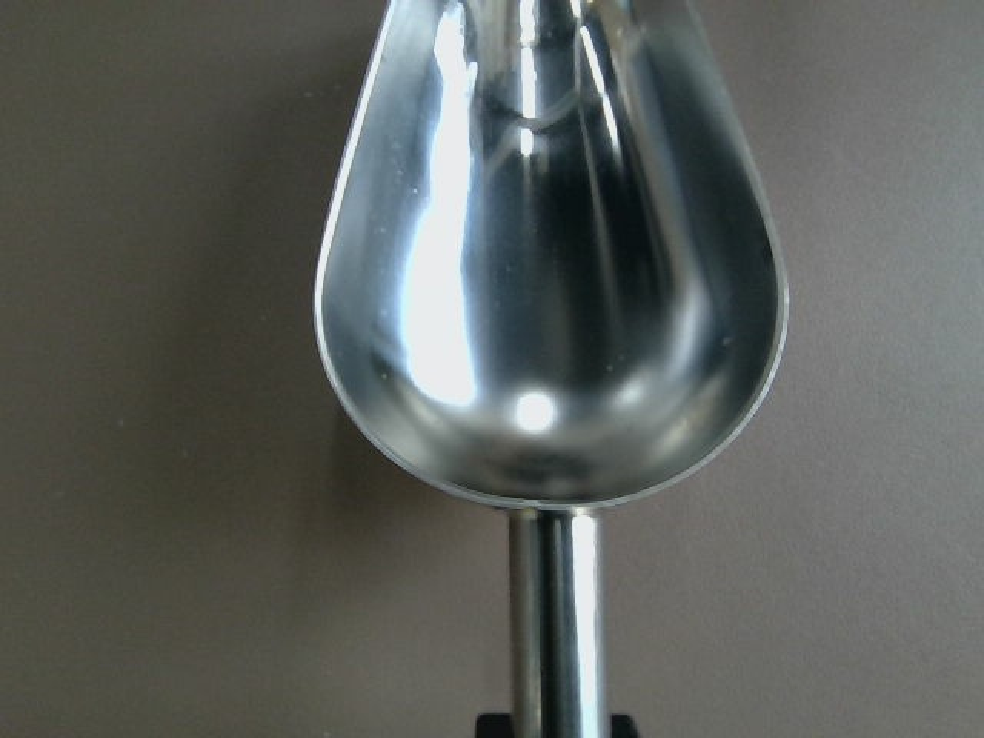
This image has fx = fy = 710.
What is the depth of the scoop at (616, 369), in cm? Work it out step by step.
Actual span ≈ 9.1 cm
Endpoints: (326, 369), (775, 369)
Span in pixels = 775 − 326 = 449 px
Depth = focal length × actual span ÷ span in pixels = 710 × 9.1 ÷ 449 = 14.4 cm
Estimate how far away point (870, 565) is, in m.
0.18
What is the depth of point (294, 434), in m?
0.19
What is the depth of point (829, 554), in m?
0.18
